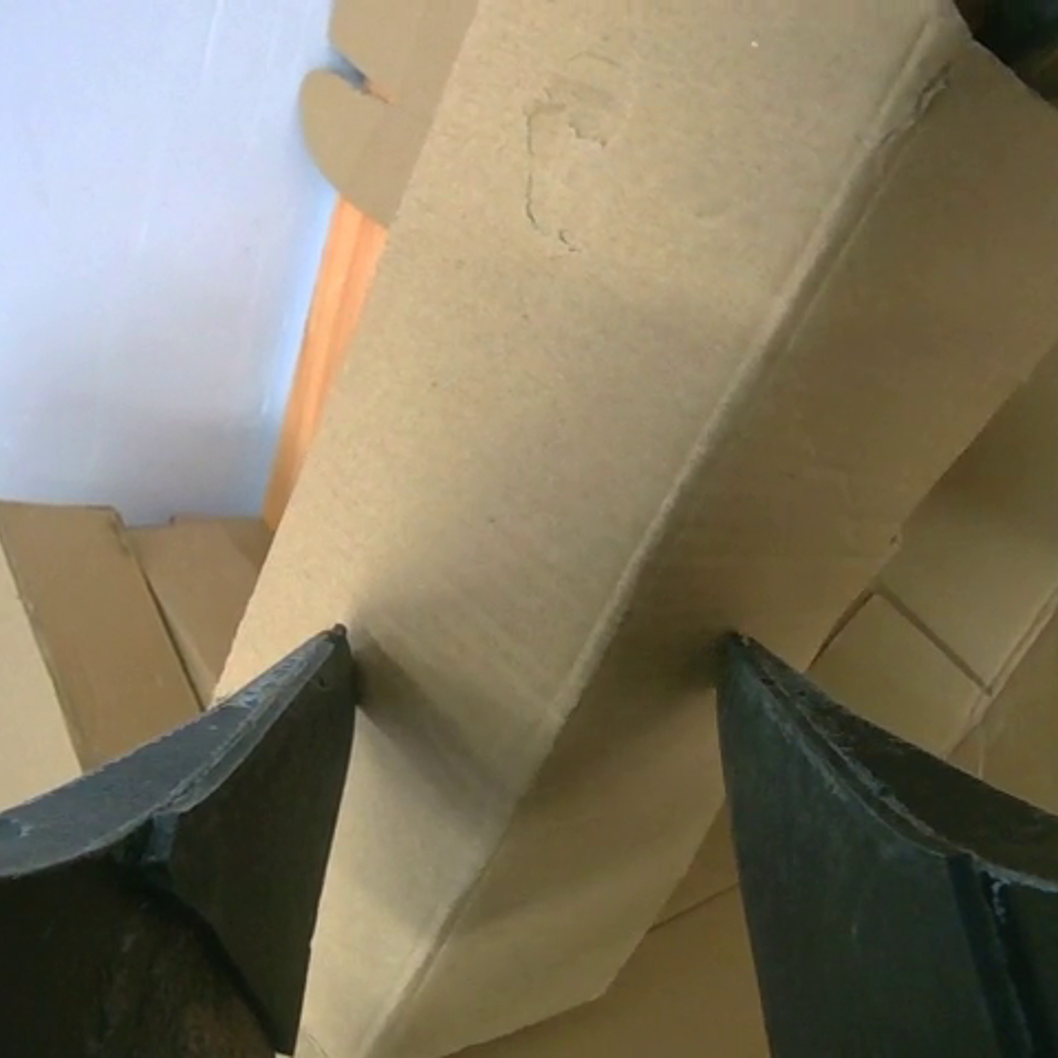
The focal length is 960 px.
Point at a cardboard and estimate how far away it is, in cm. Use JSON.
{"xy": [719, 303], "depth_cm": 11.0}
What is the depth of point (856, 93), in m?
0.100
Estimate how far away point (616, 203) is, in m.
0.116
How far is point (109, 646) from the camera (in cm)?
43.0
